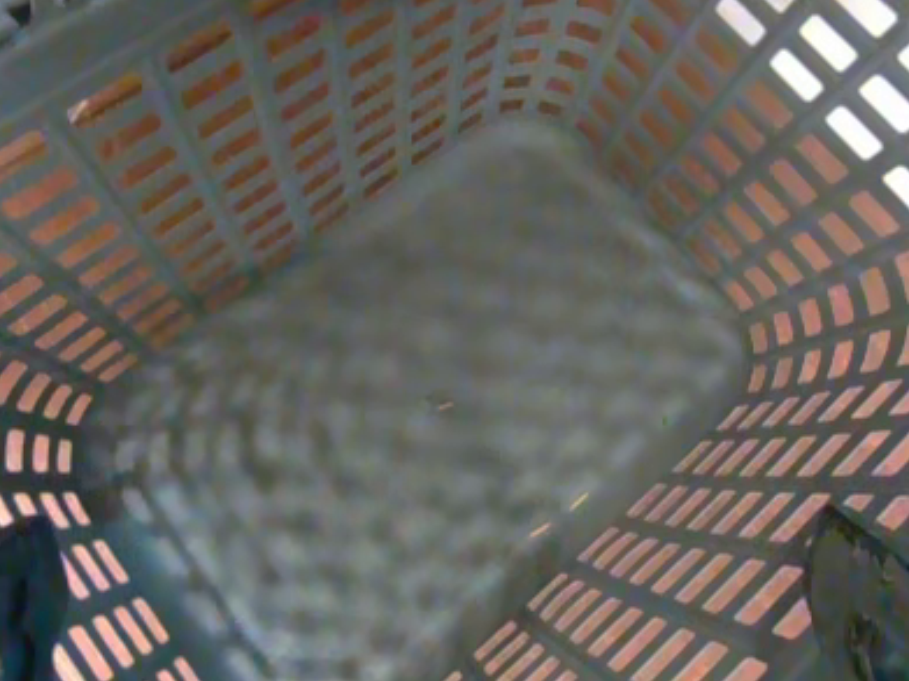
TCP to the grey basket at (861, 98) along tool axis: 24.0 cm
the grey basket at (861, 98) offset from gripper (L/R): 17.2 cm to the right
